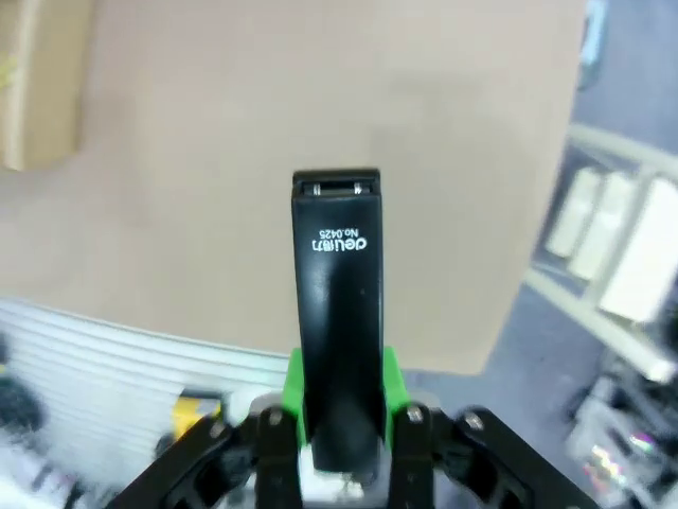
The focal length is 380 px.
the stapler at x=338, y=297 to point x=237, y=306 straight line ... 0.288m.
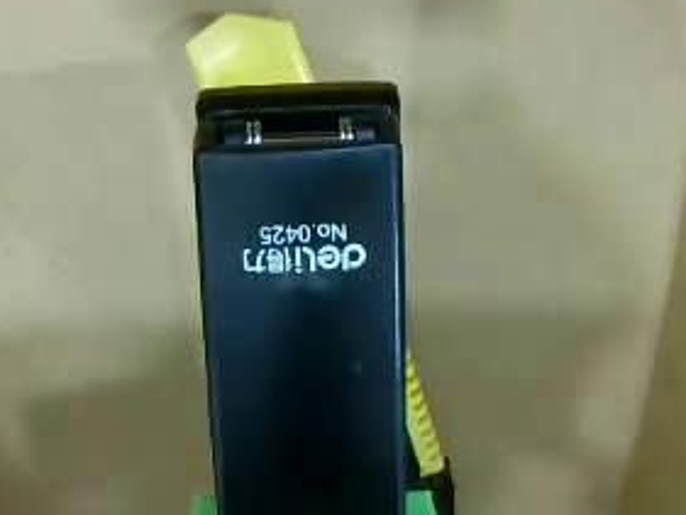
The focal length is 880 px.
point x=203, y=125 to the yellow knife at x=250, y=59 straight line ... 0.071m.
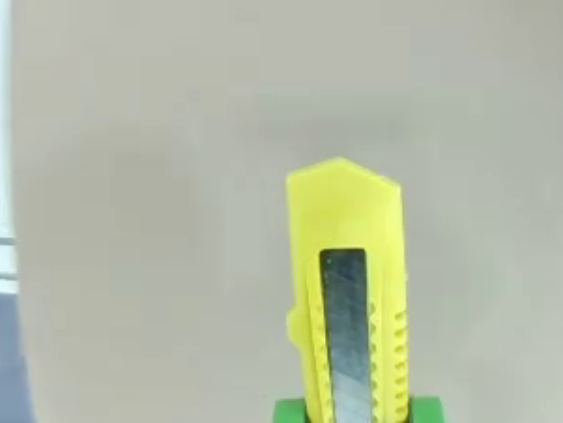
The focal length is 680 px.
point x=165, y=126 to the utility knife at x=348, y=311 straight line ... 0.227m.
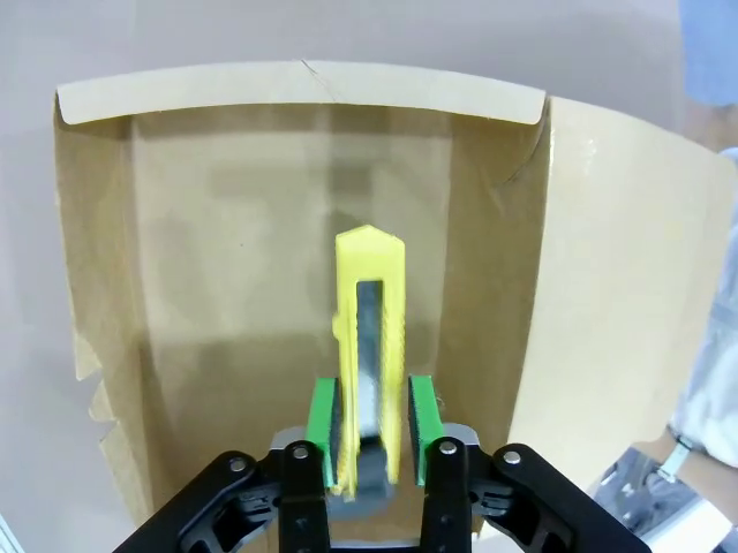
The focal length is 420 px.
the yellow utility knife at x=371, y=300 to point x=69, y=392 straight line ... 0.212m.
